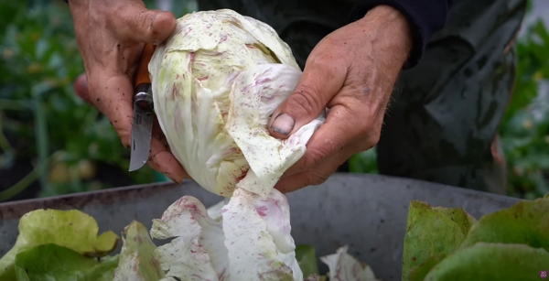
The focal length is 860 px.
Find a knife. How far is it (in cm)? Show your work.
Position in the image: (142, 113)
Edge pixels: (138, 168), (146, 44)
Apparent size = √((146 − 138)² + (168 − 44)²) = 124 px
Physical size ≈ 12.7 cm
Distance from the camera = focal length × physical size ÷ apparent size = 860 × 12.7 ÷ 124 = 88.1 cm
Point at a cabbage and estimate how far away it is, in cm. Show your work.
Position in the image: (226, 101)
Edge pixels: (202, 11), (253, 192)
Apparent size = √((253 − 202)² + (192 − 11)²) = 188 px
Physical size ≈ 17.8 cm
Distance from the camera = focal length × physical size ÷ apparent size = 860 × 17.8 ÷ 188 = 81.4 cm
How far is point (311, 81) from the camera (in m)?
0.80
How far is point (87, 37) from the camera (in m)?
0.97
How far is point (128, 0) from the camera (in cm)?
91.3
